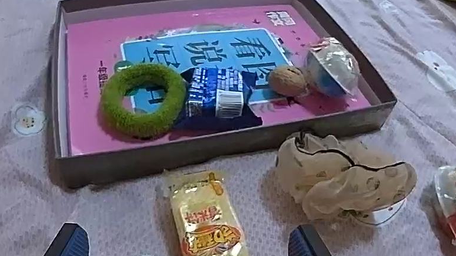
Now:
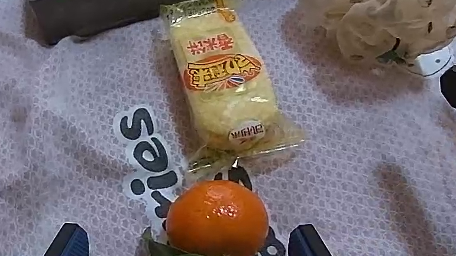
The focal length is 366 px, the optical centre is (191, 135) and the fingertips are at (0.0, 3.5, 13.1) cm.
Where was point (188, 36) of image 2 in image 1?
[186, 208]
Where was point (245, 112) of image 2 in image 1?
out of view
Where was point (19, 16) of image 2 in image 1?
[42, 157]
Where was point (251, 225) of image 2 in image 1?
out of view
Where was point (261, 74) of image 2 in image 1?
[240, 243]
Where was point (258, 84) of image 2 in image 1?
[237, 252]
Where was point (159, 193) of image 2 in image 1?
out of view
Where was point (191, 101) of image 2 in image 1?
out of view
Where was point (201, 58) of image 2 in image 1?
[195, 228]
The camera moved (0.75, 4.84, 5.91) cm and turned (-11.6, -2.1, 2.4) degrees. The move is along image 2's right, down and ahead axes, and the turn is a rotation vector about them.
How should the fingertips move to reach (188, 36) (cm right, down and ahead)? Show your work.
Same point in image 1: (186, 208)
Lens distortion: small
Corrected for the turn = (186, 208) rotated by (11.6, 2.1, -2.4) degrees = (201, 133)
Disparity in y = 133 - 36 = 97 px
Pixels from centre = 133 - 135 = -2 px
Depth = (focal length * move down - pixels from centre * move ahead) / disparity = (366 * 4.84 - (-2) * 5.91) / 97 = (1771.44 - (-11.82)) / 97 = 1783.26 / 97 = 18.4 cm
Right of the camera = (x - centre x) * depth / focal length = (188 - 191) * 18.4 / 366 = -0.2 cm
Down from the camera = (y - centre y) * depth / focal length = (36 - 135) * 18.4 / 366 = -5.0 cm
From the fingertips = (right, down, depth) - fingertips = (-0.2, -5.0, 18.4) - (0.0, 3.5, 13.1) = (-0.2, -8.5, 5.3) cm
Would closing now pinch that exact spot? no
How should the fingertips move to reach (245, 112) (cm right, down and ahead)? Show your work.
Same point in image 1: out of view, so can't triangulate
Estimated depth ≈ 15.6 cm
Right of the camera = (x - centre x) * depth / focal length = (245 - 191) * 15.6 / 366 = 2.3 cm
Down from the camera = (y - centre y) * depth / focal length = (112 - 135) * 15.6 / 366 = -1.0 cm
From the fingertips = (right, down, depth) - fingertips = (2.3, -1.0, 15.6) - (0.0, 3.5, 13.1) = (2.3, -4.5, 2.5) cm
Would closing now pinch that exact spot? no
